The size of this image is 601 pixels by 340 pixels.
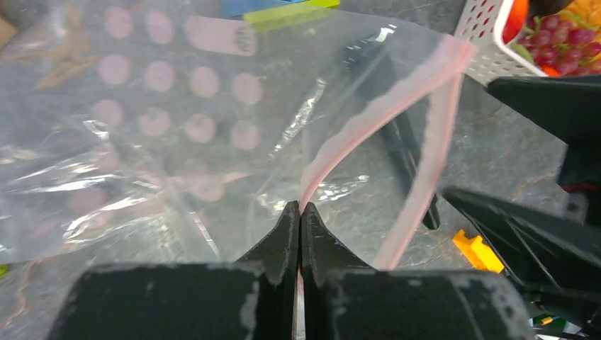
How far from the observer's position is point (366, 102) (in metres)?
0.35

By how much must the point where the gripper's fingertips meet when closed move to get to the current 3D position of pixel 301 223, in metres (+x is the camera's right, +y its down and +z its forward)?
(0.001, 0.001, -0.033)

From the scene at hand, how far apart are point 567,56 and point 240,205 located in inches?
17.37

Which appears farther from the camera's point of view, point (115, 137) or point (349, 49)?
point (349, 49)

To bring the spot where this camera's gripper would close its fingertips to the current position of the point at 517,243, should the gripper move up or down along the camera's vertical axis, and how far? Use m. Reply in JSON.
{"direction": "down", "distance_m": 0.024}

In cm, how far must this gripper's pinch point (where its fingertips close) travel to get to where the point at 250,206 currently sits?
18.3

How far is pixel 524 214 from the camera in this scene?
0.530 feet

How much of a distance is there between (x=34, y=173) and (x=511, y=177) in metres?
0.55

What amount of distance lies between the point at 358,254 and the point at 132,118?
0.28m

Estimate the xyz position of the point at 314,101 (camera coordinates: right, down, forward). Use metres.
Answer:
(0.010, -0.075, 0.332)

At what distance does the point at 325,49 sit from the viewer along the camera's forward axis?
330 millimetres

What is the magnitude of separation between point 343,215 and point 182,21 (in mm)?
259

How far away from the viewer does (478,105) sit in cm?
39.4

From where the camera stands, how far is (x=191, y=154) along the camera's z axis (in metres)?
0.30

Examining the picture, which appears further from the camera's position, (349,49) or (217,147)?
(349,49)

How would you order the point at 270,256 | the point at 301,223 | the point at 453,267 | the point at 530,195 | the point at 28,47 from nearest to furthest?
1. the point at 270,256
2. the point at 301,223
3. the point at 28,47
4. the point at 453,267
5. the point at 530,195

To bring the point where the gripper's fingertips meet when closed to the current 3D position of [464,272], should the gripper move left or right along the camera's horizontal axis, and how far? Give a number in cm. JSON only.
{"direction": "right", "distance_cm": 1.9}

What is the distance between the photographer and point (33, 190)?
0.27 metres

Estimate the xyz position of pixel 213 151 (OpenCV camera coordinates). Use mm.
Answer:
(-92, -19, 307)

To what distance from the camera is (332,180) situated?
0.35 meters

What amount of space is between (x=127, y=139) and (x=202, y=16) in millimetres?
137

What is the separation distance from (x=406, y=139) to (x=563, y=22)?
0.798ft

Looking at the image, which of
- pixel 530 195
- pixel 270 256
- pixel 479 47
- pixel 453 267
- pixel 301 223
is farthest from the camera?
pixel 530 195

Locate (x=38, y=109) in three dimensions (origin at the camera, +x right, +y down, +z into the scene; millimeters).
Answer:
(-230, -53, 262)

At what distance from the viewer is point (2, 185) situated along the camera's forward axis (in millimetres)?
260

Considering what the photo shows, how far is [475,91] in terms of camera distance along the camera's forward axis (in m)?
0.39

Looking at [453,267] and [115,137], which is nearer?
[115,137]
